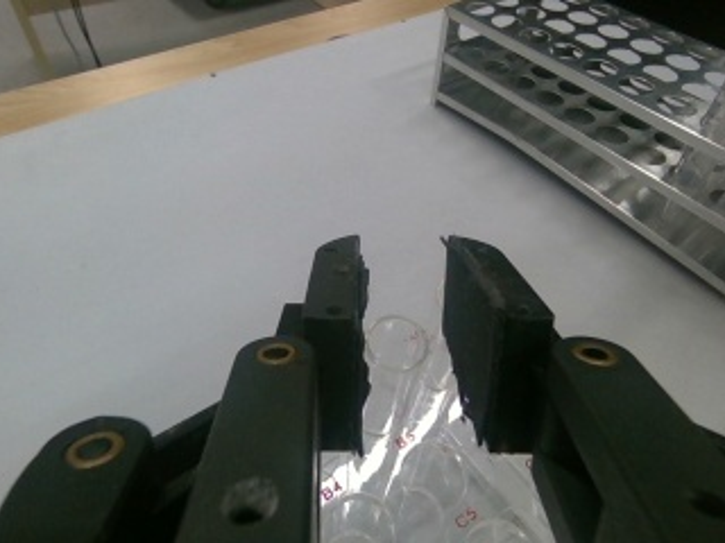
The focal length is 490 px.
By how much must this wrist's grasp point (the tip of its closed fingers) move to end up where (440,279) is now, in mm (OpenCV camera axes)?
(34, 2, 153)

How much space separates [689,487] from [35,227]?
0.318 meters

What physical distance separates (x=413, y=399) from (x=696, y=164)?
184 millimetres

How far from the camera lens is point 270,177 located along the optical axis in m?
0.314

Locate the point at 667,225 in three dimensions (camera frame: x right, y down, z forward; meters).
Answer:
(0.169, -0.026, 0.274)

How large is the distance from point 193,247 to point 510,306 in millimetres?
226

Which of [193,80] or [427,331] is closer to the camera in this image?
[427,331]

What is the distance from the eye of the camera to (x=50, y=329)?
232 mm

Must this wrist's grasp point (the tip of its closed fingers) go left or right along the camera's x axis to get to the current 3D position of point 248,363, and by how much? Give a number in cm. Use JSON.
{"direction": "left", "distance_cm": 2.4}

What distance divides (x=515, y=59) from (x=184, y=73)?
0.924 feet

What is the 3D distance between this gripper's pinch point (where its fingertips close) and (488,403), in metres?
0.038

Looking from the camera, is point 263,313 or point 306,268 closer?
point 263,313

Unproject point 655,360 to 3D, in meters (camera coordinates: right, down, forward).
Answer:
(0.141, 0.043, 0.238)

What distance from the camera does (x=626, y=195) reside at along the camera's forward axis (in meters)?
0.287

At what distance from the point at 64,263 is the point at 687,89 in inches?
13.61

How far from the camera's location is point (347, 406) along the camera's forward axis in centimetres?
8.3

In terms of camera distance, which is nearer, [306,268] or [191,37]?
[306,268]

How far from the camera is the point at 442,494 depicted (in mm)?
189

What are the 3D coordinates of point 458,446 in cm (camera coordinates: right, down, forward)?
(4.0, 7.2, 20.3)

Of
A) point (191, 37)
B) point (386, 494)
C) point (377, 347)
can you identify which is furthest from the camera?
point (191, 37)

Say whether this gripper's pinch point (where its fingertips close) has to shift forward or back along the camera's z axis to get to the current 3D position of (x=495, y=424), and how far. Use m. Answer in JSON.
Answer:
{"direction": "back", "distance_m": 0.029}

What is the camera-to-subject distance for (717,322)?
255 mm

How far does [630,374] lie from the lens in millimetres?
68

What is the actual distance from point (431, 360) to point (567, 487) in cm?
16.1

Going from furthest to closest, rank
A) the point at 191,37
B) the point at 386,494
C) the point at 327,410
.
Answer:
the point at 191,37 > the point at 386,494 > the point at 327,410

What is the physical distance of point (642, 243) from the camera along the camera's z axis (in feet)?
0.950

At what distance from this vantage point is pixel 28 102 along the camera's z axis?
15.39 inches
